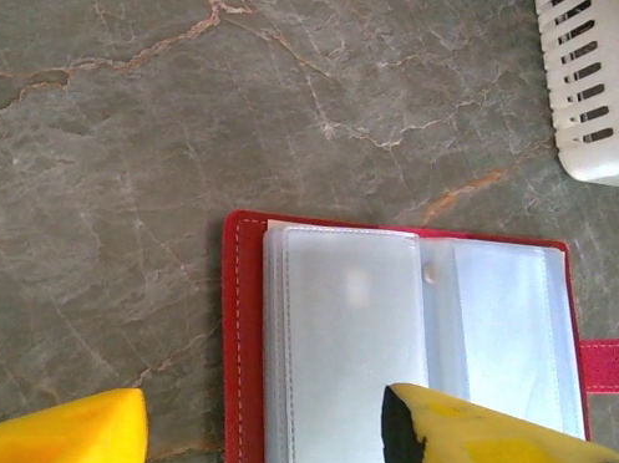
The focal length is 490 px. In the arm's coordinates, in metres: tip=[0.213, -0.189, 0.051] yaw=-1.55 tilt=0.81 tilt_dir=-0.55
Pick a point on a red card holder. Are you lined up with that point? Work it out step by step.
Red card holder: pixel (613, 365)
Where the gripper would land if it went straight down: (184, 390)
Error right in the picture ~ 0.178 m
Error up in the picture ~ -0.001 m
Picture right, in the arm's axes = (cos(yaw), sin(yaw)) = (cos(-1.55), sin(-1.55)) = (0.021, -1.000)
Picture up, in the arm's axes = (-sin(yaw), cos(yaw)) = (1.000, 0.021)
Move = error right * picture right + error up * picture up = 0.178 * (0.021, -1.000) + (-0.001) * (1.000, 0.021) = (0.003, -0.178) m
New position = tip + move = (0.213, -0.189) + (0.003, -0.178) = (0.216, -0.367) m
Length of the move = sqrt(0.003**2 + (-0.178)**2) = 0.178 m
Lined up (within 0.02 m)? 0.178 >= 0.02, so no
